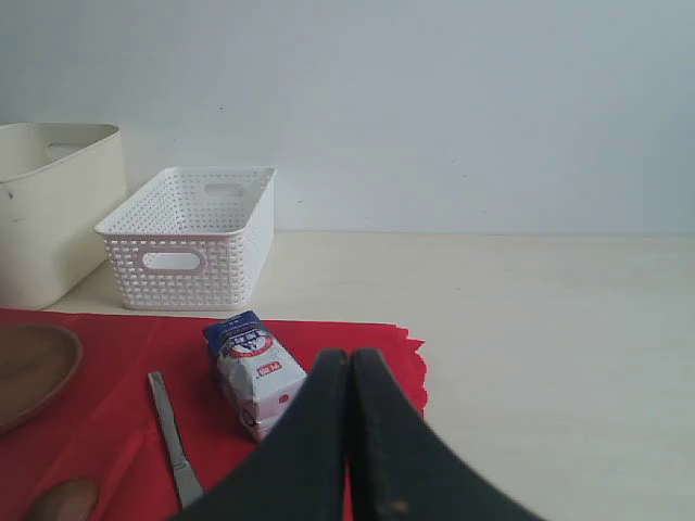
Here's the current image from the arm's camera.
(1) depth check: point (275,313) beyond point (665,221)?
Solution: Nope.
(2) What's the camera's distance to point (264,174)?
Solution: 683 mm.
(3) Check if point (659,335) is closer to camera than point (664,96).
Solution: Yep.
